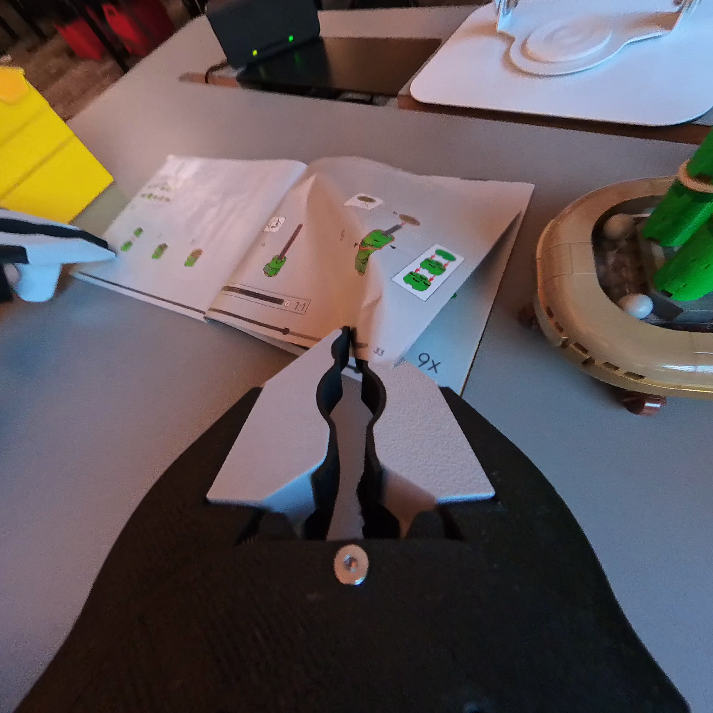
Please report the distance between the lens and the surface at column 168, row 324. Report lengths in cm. 23.8
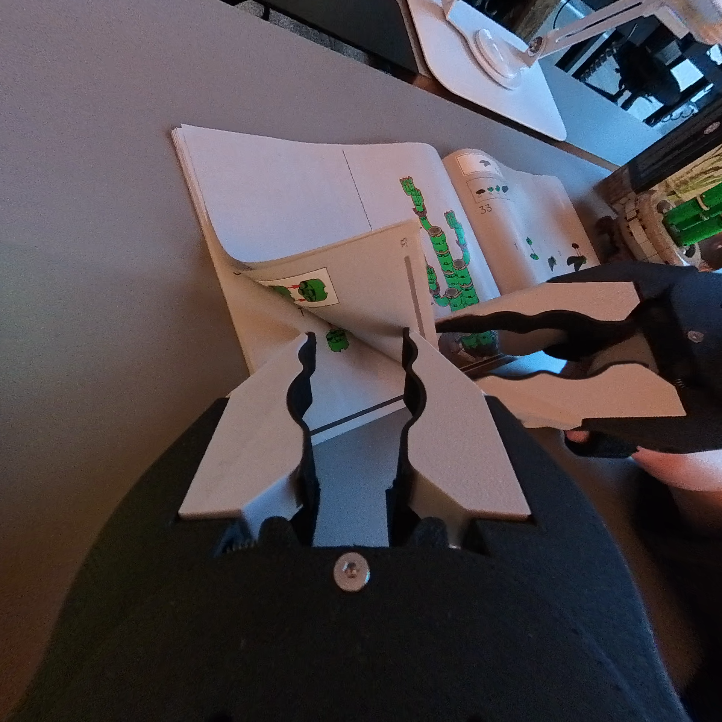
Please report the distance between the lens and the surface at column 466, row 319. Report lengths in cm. 16.4
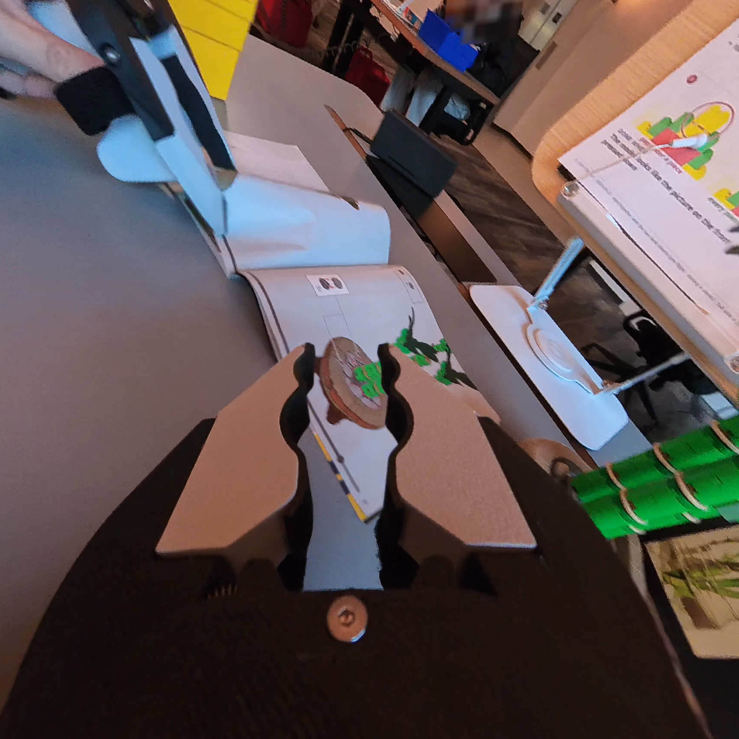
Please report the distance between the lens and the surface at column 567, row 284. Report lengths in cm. 335.1
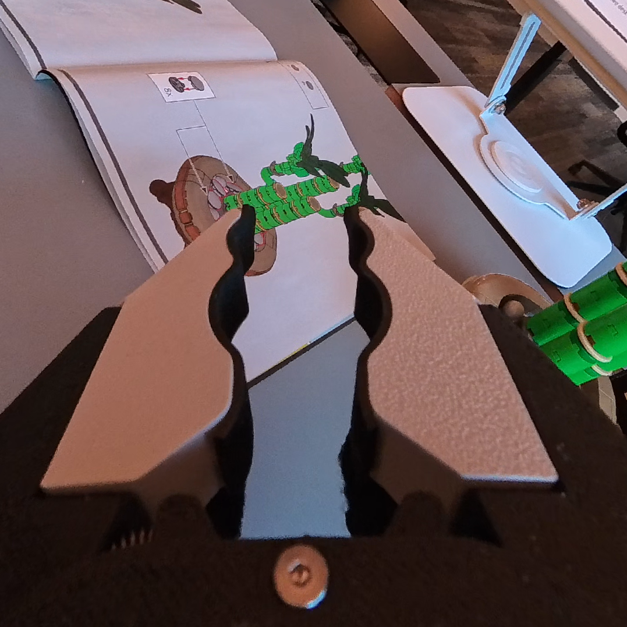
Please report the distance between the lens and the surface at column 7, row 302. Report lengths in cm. 17.3
